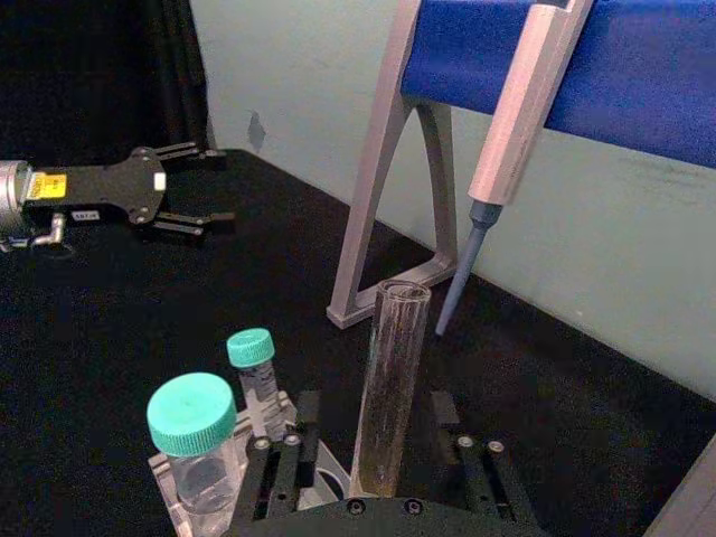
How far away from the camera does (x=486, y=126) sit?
16.96 inches

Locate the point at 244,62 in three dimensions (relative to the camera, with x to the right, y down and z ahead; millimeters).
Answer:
(-189, -353, 748)

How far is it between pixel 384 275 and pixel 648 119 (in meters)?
0.309

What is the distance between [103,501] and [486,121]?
43.3cm

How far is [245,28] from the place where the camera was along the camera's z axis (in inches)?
27.87

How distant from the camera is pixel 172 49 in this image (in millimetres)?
834

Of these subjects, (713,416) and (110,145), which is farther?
(110,145)

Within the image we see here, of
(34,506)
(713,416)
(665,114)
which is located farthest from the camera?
(713,416)

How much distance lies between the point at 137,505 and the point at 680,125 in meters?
0.354

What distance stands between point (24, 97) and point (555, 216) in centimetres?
88.0

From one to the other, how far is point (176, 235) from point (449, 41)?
0.785 ft

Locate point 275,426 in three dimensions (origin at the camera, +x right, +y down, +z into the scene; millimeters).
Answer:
(-41, 81, 225)

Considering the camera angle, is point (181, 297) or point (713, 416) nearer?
point (713, 416)

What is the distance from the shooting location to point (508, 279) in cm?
45.8

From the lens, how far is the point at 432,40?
0.301 metres

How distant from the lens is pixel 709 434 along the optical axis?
1.026 ft

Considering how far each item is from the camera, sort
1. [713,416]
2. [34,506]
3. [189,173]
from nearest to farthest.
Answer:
[34,506]
[713,416]
[189,173]

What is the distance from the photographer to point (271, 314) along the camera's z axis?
423 mm

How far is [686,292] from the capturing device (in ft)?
1.096

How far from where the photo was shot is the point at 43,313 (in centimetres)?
41.9

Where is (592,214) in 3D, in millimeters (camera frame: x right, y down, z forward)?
(200, -46, 369)

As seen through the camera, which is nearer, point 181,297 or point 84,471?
point 84,471

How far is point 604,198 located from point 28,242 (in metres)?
0.477
